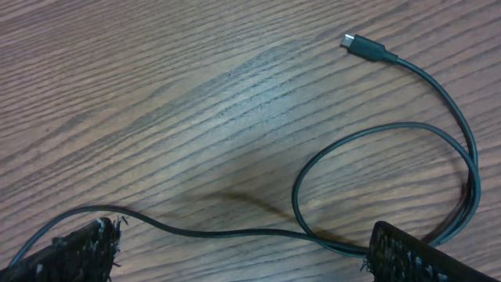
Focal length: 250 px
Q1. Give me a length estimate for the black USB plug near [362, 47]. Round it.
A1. 4 centimetres

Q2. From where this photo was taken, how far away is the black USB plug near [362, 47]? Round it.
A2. 19 centimetres

